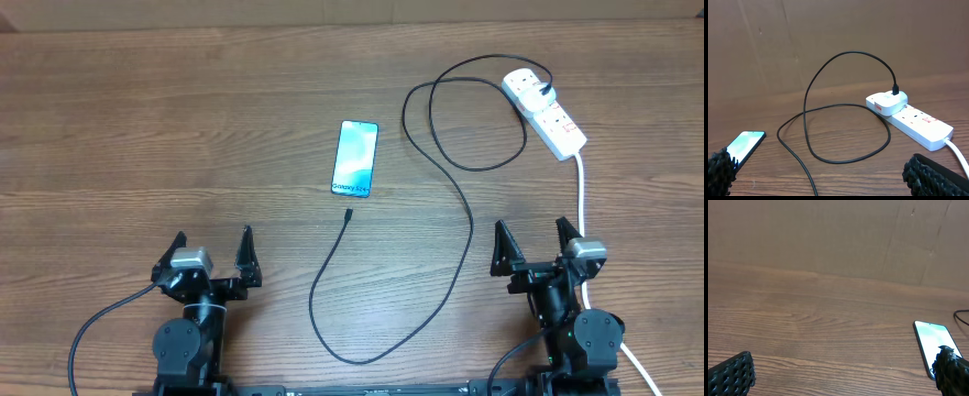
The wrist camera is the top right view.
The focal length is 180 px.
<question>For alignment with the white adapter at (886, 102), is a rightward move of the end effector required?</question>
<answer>Yes.</answer>
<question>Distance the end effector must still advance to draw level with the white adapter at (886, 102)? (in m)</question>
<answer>Depth-wise, along the approach, the white adapter at (886, 102) lies in front of the fingers by 0.270 metres.</answer>
